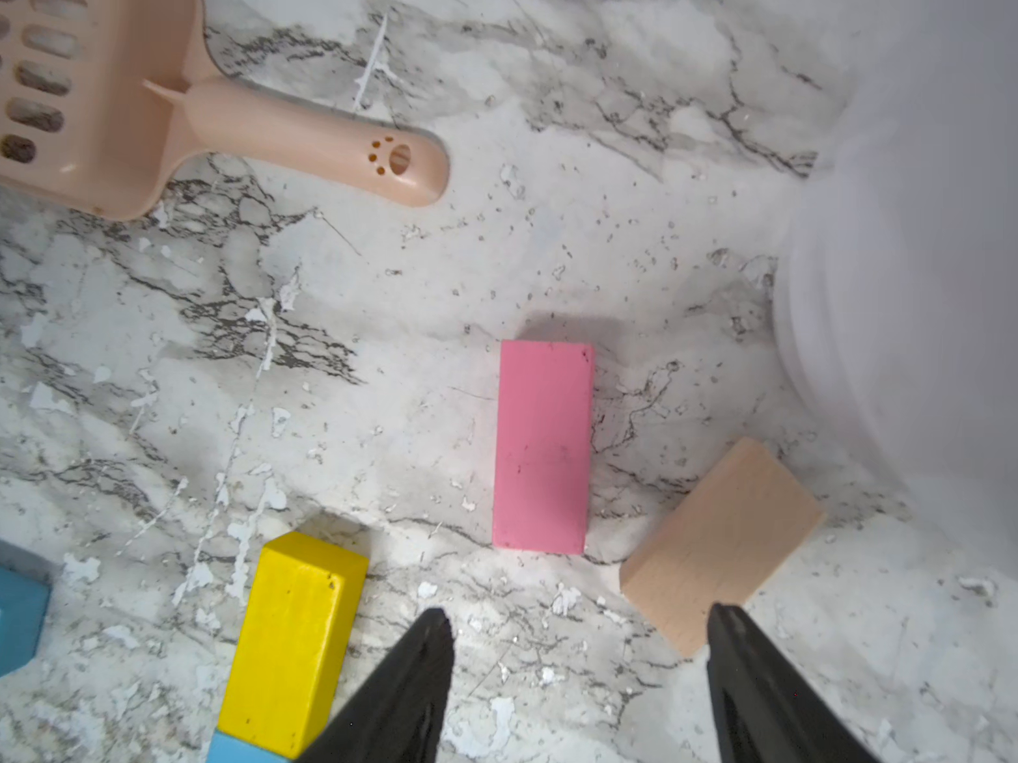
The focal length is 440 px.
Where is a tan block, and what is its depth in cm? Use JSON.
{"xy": [746, 516], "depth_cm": 13.1}
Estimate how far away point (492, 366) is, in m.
0.15
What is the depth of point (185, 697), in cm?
16.1
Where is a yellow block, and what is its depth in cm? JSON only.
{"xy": [308, 575], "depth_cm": 14.0}
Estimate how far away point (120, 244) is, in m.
0.16
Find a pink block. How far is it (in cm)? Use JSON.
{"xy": [547, 372], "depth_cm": 13.3}
